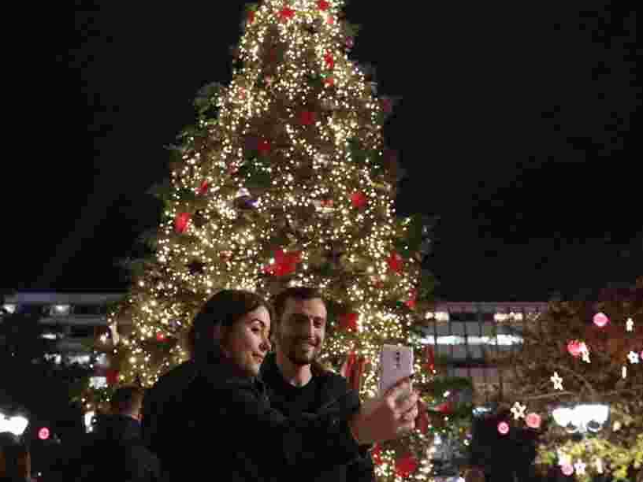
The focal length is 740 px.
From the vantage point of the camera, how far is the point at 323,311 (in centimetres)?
287

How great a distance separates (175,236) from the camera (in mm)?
12591

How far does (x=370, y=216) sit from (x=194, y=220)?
310 centimetres

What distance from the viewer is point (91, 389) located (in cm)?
1234

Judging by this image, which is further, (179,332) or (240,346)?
(179,332)

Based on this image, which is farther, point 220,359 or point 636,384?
point 636,384

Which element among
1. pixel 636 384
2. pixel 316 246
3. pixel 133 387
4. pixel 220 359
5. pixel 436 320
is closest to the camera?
pixel 220 359

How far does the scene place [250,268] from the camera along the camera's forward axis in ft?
38.5

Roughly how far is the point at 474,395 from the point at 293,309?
66.8ft

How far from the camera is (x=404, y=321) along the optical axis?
1216cm

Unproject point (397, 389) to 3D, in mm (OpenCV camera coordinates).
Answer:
(183, 357, 1779)

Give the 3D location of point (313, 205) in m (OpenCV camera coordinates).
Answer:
(-0.14, -0.60, 12.36)

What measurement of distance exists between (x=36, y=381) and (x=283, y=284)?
29692 mm

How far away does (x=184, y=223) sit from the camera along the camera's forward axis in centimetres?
1260

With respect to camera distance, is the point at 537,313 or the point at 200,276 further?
the point at 537,313

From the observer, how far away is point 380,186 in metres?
13.1

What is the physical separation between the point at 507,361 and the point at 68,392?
72.4ft

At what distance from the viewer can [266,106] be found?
1313 cm

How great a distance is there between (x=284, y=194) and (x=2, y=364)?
1083 inches

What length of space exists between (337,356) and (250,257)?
2.19 metres

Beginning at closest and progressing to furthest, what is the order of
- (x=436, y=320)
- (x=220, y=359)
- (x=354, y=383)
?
(x=220, y=359) < (x=354, y=383) < (x=436, y=320)

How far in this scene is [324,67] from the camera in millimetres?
13390

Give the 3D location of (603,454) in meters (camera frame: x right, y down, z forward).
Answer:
(7.42, 5.63, 19.66)
